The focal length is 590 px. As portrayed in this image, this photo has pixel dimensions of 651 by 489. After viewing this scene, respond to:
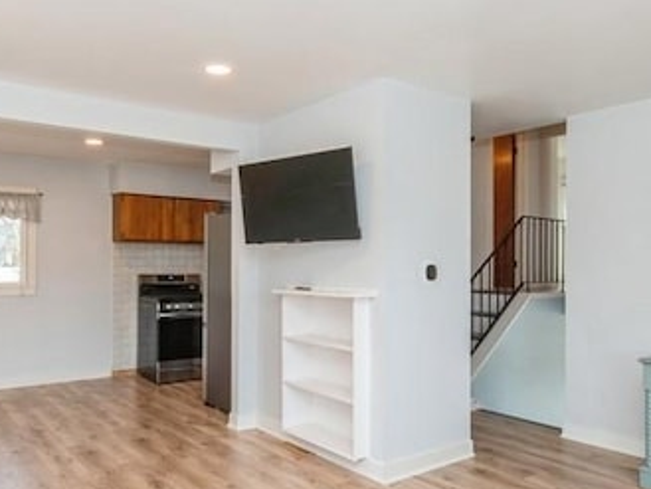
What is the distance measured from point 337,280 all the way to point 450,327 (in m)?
0.84

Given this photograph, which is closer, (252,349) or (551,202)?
(252,349)

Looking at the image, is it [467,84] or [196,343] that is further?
[196,343]

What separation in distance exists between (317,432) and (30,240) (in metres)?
3.94

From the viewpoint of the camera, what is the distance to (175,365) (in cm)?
640

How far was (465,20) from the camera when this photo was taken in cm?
282

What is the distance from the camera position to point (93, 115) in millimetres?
3964

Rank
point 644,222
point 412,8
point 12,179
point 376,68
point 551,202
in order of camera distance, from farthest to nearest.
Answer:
point 551,202, point 12,179, point 644,222, point 376,68, point 412,8

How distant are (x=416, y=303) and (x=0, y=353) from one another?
4.51 m

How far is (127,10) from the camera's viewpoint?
2630 millimetres

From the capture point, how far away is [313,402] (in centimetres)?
439

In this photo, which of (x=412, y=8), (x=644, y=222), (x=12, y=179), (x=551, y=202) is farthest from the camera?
(x=551, y=202)

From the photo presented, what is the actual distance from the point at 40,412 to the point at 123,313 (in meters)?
1.85

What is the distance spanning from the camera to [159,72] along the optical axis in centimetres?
346

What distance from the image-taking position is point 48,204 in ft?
20.4

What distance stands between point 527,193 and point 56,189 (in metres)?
5.95

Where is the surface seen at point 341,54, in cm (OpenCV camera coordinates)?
(8, -103, 324)

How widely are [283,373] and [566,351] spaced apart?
86.1 inches

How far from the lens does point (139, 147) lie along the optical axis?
568 centimetres

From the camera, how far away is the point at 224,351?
17.3 feet

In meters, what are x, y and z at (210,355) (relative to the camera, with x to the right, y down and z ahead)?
(-1.08, 1.04, 5.43)

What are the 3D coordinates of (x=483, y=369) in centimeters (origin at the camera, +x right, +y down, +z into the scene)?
(147, 118, 561)

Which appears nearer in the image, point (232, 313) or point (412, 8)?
point (412, 8)
